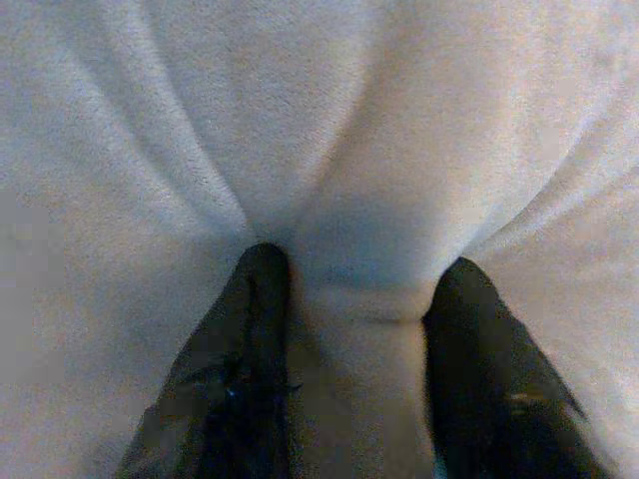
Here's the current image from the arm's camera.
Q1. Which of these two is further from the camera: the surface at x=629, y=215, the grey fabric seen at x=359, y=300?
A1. the surface at x=629, y=215

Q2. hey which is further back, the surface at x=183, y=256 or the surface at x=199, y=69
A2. the surface at x=183, y=256

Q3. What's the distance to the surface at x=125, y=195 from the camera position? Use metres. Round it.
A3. 0.09 m

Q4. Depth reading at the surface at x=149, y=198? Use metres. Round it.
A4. 0.09 m

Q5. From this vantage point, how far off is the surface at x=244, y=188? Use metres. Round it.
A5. 0.09 m

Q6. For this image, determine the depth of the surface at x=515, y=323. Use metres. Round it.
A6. 0.07 m

